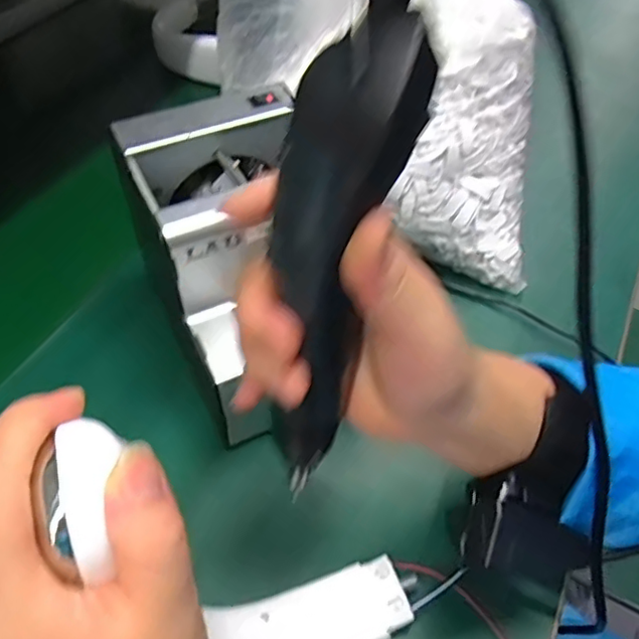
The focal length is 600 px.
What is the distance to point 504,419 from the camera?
268 mm

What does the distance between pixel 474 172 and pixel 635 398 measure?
25.0 cm

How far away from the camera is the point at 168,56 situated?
719mm

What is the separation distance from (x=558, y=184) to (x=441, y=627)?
0.57m

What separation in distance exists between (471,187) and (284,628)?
341mm

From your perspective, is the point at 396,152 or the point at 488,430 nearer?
the point at 396,152

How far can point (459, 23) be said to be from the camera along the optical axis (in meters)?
0.48

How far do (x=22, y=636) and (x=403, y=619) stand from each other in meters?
0.21

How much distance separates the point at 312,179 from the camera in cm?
19.4

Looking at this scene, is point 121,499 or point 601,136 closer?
point 121,499

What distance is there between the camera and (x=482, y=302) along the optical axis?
492 millimetres

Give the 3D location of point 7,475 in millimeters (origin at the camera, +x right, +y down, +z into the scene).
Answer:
(-89, 45, 173)

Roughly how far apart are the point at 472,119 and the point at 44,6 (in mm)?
1268

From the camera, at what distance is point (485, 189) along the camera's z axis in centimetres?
48.3

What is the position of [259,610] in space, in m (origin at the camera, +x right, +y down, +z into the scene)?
(-0.032, 0.155, 0.325)

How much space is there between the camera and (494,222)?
48.6cm

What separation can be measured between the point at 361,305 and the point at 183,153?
0.24m

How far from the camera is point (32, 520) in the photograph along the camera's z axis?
17.5cm

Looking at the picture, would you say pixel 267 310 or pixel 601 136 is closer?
pixel 267 310

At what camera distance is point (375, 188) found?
0.19 metres

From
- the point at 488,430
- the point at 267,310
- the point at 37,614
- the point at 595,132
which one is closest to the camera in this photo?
the point at 37,614

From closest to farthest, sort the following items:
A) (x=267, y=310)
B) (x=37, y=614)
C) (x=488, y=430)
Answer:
(x=37, y=614) → (x=267, y=310) → (x=488, y=430)

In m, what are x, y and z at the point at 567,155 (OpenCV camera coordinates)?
(0.303, -0.201, 0.729)
